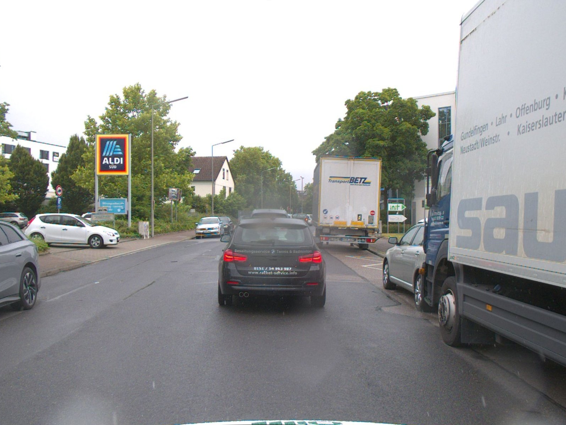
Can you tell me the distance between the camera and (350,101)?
56.5 m

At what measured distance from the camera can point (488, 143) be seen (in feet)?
19.0

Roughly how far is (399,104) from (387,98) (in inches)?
125

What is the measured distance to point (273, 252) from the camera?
857 centimetres

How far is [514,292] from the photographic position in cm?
563

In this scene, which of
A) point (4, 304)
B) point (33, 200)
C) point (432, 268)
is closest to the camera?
point (432, 268)

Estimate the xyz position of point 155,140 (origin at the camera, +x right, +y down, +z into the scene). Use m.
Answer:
(-10.39, -5.54, 46.13)

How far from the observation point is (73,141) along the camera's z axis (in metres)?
74.9

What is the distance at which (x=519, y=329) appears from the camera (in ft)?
16.8

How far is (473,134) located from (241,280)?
13.0 feet

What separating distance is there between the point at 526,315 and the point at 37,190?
3080 inches

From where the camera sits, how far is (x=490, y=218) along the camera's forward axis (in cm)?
565

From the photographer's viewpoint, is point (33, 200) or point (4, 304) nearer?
point (4, 304)

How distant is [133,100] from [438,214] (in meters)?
43.5

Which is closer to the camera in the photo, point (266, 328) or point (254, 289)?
point (266, 328)

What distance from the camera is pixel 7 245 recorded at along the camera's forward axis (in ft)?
30.0

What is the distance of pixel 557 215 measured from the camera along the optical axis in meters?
4.37

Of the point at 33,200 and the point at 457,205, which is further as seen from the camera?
the point at 33,200

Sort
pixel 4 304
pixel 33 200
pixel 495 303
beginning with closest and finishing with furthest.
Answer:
pixel 495 303
pixel 4 304
pixel 33 200

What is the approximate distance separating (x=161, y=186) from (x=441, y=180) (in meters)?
39.3

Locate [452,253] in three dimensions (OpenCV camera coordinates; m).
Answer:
(1.95, 0.45, 6.65)

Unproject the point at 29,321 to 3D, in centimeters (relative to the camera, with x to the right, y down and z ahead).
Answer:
(-375, 153, 835)

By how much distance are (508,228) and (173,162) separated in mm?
44698
